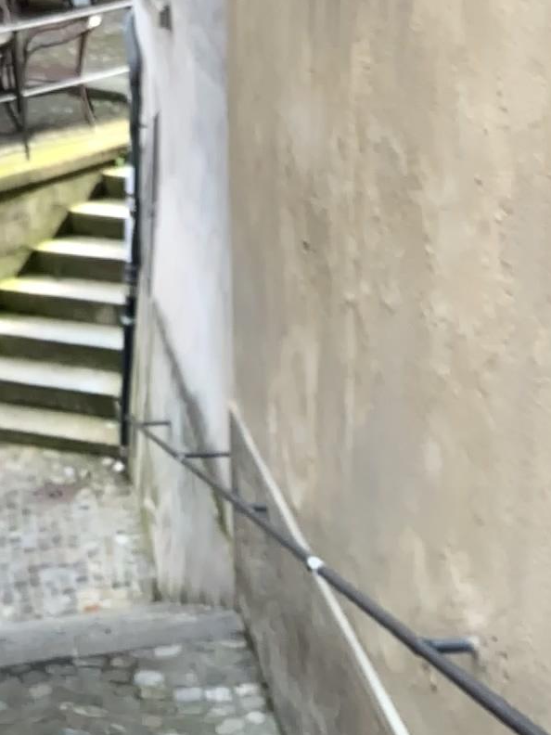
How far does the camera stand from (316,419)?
3.59 metres

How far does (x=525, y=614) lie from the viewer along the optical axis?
2.30m

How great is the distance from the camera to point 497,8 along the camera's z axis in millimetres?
2176

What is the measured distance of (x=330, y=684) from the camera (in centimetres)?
363

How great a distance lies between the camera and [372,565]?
317 cm

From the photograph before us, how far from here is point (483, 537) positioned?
8.07 feet

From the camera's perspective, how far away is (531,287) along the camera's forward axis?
215cm

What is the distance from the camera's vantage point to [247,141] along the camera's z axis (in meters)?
3.80

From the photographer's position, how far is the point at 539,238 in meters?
2.10
